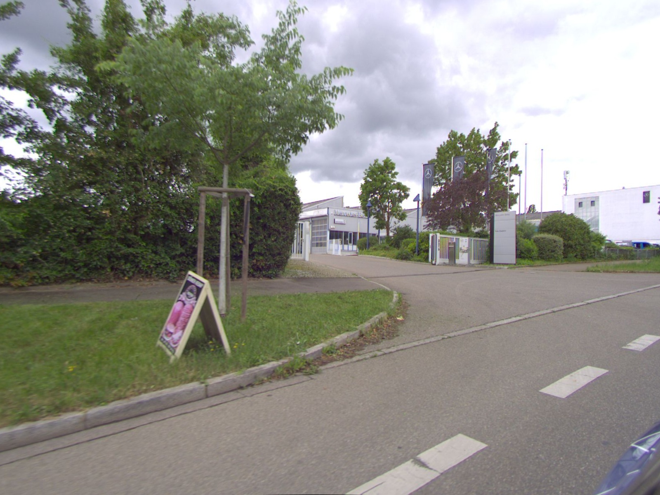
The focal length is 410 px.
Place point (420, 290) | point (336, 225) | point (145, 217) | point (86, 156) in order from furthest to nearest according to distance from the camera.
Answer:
point (336, 225) → point (420, 290) → point (145, 217) → point (86, 156)

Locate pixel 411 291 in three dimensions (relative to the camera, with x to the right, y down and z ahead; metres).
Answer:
(2.36, 1.23, 11.96)

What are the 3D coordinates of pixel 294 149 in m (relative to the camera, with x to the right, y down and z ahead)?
(-0.56, -1.50, 6.46)

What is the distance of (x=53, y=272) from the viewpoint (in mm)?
8828

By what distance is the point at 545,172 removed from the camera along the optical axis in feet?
115

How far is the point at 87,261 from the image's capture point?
924 cm

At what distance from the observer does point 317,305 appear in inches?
308

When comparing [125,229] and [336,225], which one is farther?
[336,225]

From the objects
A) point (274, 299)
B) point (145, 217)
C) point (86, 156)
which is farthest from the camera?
point (145, 217)

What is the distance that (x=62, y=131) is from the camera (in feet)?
30.8

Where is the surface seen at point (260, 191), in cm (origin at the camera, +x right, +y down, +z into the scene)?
(-196, -153, 1145)

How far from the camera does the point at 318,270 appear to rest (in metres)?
15.9

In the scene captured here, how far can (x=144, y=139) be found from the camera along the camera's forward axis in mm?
5801

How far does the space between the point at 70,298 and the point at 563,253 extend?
93.5 ft

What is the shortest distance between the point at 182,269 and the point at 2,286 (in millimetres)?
3949

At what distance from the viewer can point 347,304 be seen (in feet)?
26.6

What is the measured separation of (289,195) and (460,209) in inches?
713

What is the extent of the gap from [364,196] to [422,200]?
5.45 metres

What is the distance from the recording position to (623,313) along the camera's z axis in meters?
9.17

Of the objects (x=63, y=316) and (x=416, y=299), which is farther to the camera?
(x=416, y=299)

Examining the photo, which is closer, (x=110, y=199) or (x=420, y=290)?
(x=110, y=199)

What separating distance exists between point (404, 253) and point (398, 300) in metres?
18.2

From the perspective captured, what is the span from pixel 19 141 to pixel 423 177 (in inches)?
1235
